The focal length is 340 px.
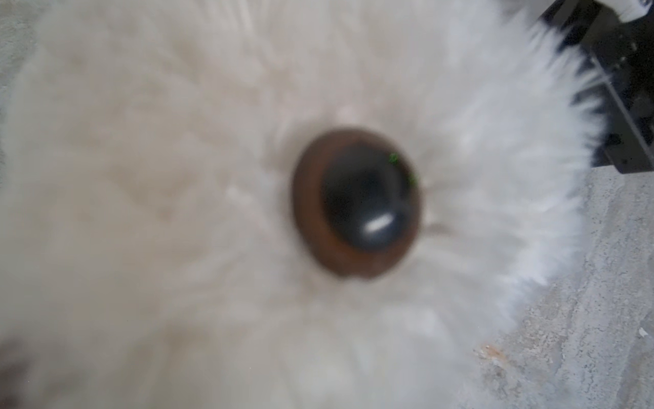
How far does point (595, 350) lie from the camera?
293 mm

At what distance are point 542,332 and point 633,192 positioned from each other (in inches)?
5.41

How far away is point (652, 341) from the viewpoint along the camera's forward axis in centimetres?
31.2

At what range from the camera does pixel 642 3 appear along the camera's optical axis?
16.9 centimetres

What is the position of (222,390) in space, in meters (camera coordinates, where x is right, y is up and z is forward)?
(-0.020, -0.033, 0.063)

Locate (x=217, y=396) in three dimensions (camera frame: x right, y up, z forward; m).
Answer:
(-0.021, -0.034, 0.062)

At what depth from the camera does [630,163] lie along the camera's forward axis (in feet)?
0.614

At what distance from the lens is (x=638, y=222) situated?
32.6cm

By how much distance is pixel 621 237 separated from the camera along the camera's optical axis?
0.318 meters

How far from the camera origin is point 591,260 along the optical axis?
305 mm

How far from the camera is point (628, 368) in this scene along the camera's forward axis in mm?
301

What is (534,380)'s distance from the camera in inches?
10.69

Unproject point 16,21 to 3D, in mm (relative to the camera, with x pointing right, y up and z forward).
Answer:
(-194, 109, 179)
